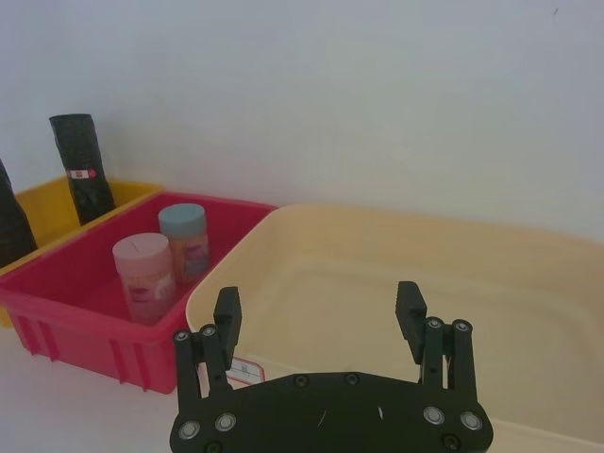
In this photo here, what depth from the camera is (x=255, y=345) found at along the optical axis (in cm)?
34.5

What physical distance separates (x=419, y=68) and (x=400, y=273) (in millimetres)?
221

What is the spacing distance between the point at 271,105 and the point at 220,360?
35.0cm

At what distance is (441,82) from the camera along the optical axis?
356mm

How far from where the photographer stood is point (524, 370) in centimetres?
31.0

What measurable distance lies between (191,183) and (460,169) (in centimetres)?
34.2

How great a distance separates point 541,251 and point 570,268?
3.2 centimetres

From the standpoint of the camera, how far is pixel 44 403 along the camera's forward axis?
28.9cm

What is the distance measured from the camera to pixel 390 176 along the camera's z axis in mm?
418

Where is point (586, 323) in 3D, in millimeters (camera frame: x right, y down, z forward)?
(269, 92, 349)

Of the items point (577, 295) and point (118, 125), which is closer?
point (577, 295)

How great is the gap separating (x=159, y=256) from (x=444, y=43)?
0.326 m

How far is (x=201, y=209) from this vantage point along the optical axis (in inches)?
16.08

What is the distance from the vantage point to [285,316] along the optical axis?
37.8 cm

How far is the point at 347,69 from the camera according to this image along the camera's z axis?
0.384 meters

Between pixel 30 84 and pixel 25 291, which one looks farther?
pixel 30 84

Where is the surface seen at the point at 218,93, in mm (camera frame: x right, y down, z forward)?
(-103, -160, 447)

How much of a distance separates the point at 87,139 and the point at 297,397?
0.467 m

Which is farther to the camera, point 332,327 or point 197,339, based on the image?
point 332,327

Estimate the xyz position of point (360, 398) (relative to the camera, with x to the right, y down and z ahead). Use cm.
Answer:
(1.7, 5.1, 11.0)

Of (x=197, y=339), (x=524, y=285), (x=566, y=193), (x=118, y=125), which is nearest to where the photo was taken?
(x=197, y=339)

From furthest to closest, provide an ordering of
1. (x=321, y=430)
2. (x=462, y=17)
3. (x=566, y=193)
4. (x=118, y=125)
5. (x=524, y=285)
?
(x=118, y=125) → (x=524, y=285) → (x=566, y=193) → (x=462, y=17) → (x=321, y=430)

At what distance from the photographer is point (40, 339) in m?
0.309
